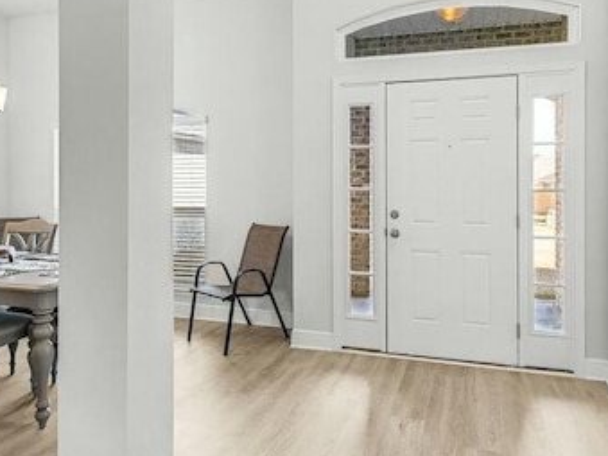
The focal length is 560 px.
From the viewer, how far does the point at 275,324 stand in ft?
16.2

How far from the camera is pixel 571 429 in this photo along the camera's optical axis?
298 cm

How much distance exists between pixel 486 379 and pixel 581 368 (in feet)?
2.09

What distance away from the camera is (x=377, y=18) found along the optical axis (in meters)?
4.02

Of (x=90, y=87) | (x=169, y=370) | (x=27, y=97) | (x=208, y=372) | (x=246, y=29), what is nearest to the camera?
(x=90, y=87)

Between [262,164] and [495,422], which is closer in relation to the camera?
[495,422]

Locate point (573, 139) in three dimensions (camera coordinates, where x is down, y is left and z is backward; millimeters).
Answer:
(-592, -1767, -3700)

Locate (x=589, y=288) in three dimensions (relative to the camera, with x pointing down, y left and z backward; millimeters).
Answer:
(381, -1854, -3742)

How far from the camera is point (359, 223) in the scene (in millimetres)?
4232

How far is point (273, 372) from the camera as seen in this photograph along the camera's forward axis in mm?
3815

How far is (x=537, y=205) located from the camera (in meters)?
3.84

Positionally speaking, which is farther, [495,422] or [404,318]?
[404,318]

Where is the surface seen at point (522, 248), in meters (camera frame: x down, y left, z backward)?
(0.13, -1.48, -3.86)

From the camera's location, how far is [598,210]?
3.68 metres

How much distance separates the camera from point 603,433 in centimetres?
294

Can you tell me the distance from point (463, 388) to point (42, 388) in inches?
94.6

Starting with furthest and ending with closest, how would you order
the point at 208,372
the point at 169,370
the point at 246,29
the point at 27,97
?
1. the point at 27,97
2. the point at 246,29
3. the point at 208,372
4. the point at 169,370

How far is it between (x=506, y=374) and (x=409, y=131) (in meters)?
1.76

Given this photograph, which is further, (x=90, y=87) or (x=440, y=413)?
(x=440, y=413)

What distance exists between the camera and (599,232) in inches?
145

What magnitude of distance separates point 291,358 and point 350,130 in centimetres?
172

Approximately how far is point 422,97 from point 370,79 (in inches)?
15.7

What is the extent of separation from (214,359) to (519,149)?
8.46 feet
